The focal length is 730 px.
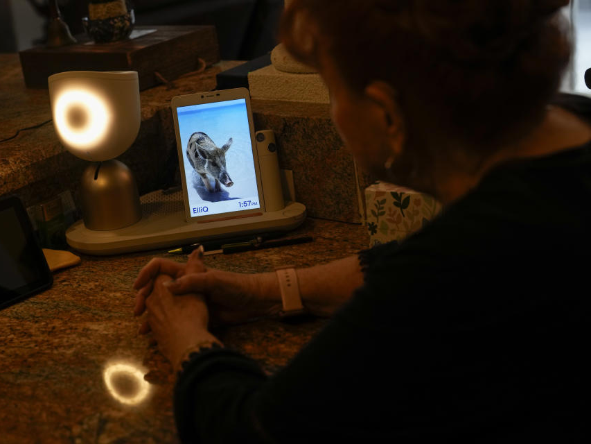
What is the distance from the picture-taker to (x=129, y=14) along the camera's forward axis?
6.34 feet

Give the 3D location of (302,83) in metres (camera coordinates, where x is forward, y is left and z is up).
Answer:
(1.59, -0.02, 0.30)

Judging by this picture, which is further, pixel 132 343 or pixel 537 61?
pixel 132 343

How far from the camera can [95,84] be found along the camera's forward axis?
1.34 m

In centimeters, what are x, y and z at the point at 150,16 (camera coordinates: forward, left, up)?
(335, 67, 94)

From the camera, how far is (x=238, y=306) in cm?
113

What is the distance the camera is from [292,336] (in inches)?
43.1

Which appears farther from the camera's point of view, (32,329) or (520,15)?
(32,329)

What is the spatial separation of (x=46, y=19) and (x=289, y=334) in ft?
13.2

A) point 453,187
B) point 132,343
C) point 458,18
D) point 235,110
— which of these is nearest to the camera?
point 458,18

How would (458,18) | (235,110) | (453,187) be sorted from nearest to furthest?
(458,18) → (453,187) → (235,110)

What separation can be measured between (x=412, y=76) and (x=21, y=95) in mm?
1582

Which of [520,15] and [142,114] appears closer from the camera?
[520,15]

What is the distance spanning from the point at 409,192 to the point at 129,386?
22.7 inches

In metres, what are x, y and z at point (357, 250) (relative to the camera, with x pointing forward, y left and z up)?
(1.38, -0.12, -0.05)

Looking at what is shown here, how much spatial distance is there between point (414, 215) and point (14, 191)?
0.77 m

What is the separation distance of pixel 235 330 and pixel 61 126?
55cm

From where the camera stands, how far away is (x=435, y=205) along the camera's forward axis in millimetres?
1248

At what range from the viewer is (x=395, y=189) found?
1.27m

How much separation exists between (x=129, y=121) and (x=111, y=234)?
222mm

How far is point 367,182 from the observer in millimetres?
1453

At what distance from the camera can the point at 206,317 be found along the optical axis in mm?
1059

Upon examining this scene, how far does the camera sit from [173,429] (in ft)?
2.95
